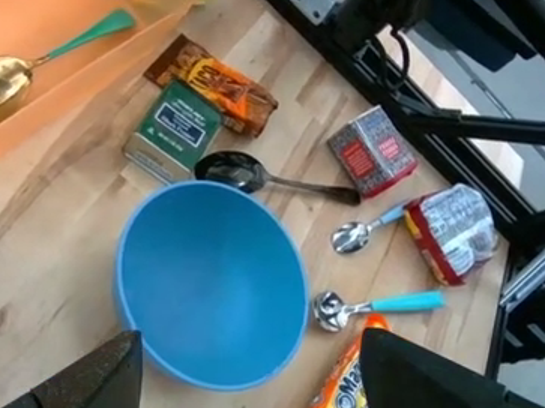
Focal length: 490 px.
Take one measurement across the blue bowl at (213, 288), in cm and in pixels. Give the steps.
Physical size ≈ 14.9 cm
Edge pixels: (144, 201), (278, 373)
Size in the image = √((278 − 144)² + (373 − 201)²) = 218 px
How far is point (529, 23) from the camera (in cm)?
89.0
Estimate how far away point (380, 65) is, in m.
0.612
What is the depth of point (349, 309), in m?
0.473
